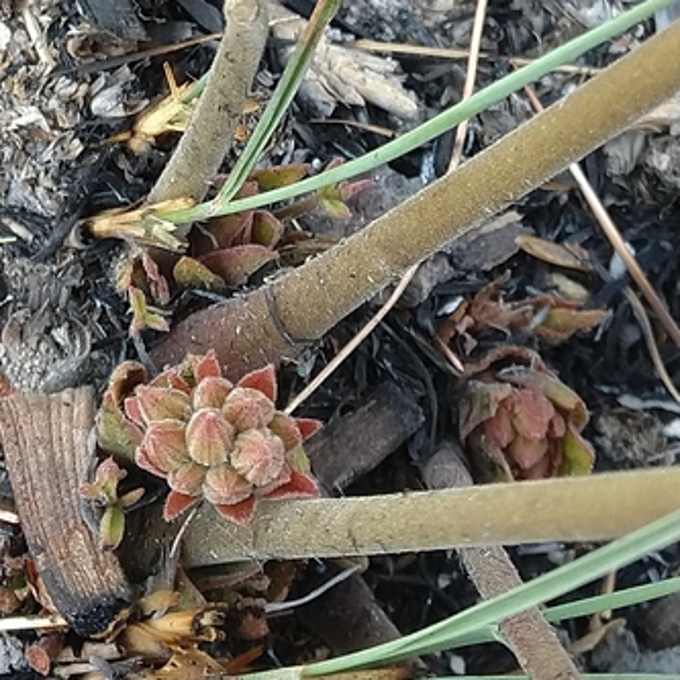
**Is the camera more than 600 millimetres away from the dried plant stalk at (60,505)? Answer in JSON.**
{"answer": false}

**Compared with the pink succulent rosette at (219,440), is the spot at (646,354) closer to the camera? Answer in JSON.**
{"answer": false}

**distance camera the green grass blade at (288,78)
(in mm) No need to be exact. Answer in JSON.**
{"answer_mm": 204}

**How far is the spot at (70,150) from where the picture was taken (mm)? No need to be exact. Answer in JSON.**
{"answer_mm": 264}

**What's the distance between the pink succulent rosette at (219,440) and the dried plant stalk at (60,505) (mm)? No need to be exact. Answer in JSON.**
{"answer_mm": 37}

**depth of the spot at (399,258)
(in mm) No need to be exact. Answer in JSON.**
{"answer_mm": 209}

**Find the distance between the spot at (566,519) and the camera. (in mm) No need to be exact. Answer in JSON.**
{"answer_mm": 165}

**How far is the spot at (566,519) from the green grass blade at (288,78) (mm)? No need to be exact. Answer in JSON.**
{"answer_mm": 66}

